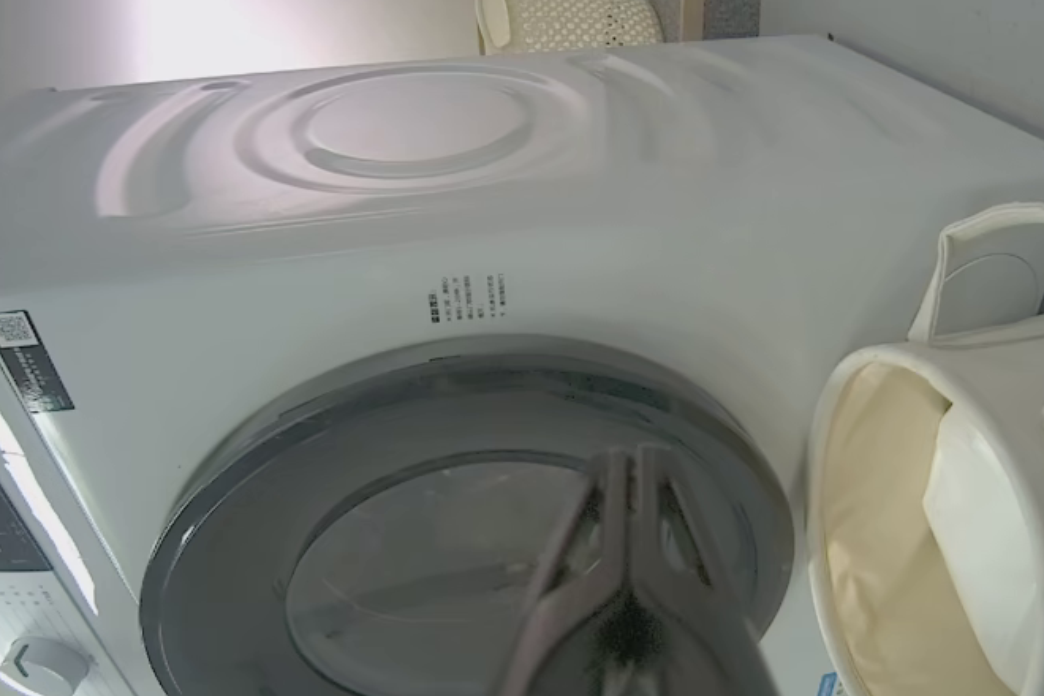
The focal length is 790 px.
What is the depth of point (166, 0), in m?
1.12
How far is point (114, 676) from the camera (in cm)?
57.3
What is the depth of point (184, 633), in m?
0.52
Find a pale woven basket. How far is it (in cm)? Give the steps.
Pixel: (567, 15)
Opposite edges: (475, 15), (657, 15)
Size in the image = 657 − 475 = 182 px
Physical size ≈ 24.9 cm
Distance from the camera = focal length × physical size ÷ size in the image = 790 × 24.9 ÷ 182 = 108.1 cm
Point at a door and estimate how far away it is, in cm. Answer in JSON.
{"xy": [464, 582], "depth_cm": 63.4}
